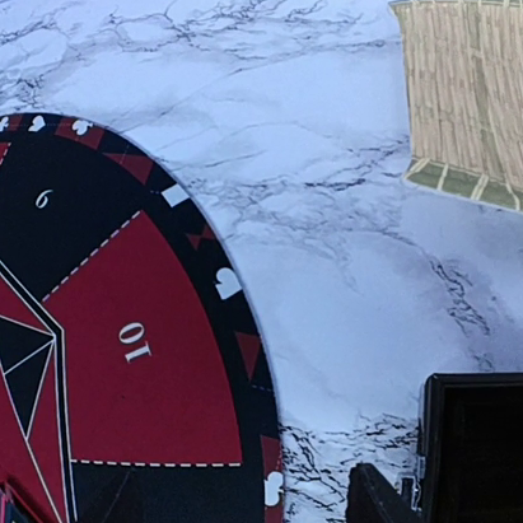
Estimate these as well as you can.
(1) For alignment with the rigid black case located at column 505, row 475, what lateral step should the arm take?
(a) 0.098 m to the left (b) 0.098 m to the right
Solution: (b)
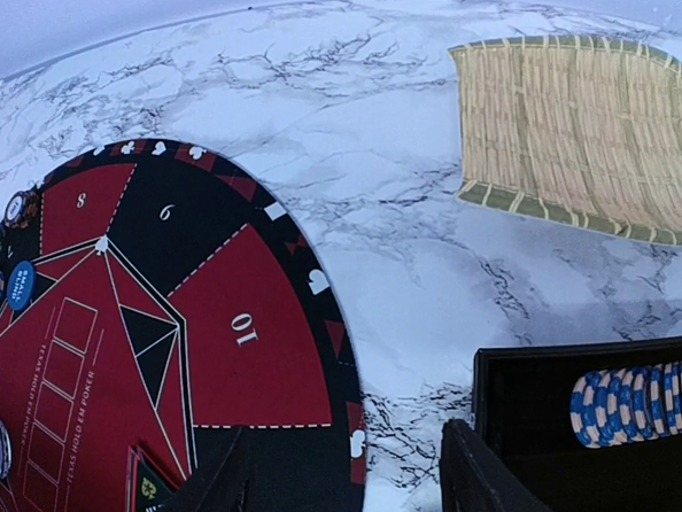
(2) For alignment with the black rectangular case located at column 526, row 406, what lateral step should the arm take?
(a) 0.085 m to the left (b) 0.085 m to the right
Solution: (b)
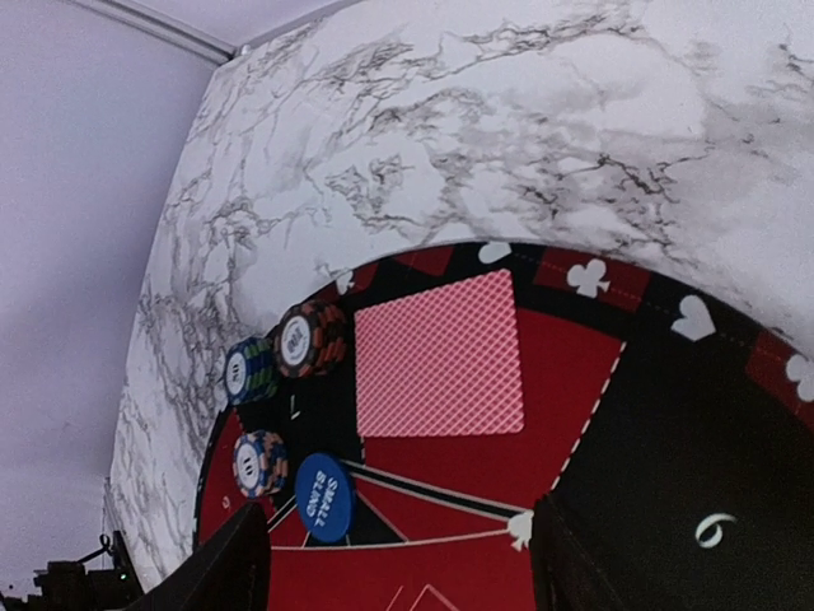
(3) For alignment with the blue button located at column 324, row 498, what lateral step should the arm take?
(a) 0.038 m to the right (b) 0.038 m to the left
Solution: (b)
